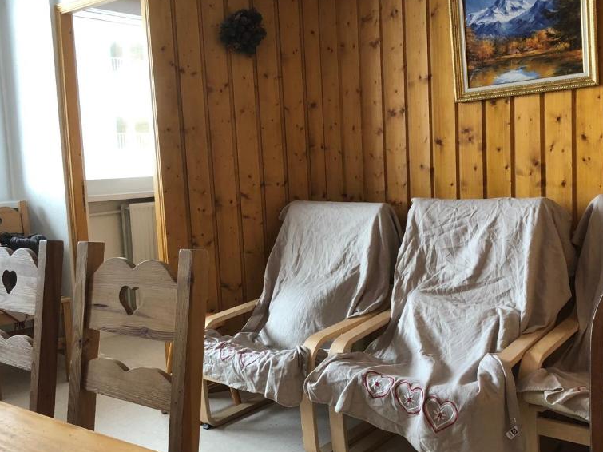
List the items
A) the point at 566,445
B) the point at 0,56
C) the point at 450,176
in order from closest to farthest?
the point at 566,445, the point at 450,176, the point at 0,56

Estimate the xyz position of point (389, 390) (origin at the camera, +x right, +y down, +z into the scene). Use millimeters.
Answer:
(301, 565, 2312)

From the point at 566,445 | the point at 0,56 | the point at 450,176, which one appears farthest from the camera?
the point at 0,56

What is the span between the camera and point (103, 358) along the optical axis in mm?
1461

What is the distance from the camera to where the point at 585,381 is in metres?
2.29

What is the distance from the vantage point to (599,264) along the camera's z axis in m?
2.61

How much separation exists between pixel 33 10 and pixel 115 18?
3.05 ft

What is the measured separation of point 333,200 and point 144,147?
178cm

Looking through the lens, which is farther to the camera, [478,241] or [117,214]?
[117,214]

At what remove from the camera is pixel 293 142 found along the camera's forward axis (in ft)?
12.0

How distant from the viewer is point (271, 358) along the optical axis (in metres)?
2.68

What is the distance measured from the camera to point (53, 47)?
365cm

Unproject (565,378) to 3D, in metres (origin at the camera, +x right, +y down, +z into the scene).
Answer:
(0.90, 0.52, 2.30)

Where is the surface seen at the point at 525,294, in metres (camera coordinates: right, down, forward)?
(0.86, 0.26, 2.58)

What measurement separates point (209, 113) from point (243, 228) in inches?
24.1

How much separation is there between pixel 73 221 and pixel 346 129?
1.58 m

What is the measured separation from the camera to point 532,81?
293cm

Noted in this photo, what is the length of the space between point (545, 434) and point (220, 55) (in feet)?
7.41

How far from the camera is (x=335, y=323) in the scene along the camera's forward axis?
120 inches

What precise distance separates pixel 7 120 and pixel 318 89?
73.2 inches

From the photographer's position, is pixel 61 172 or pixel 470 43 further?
pixel 61 172

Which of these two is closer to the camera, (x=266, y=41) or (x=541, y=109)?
(x=541, y=109)

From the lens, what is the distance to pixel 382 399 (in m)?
2.32
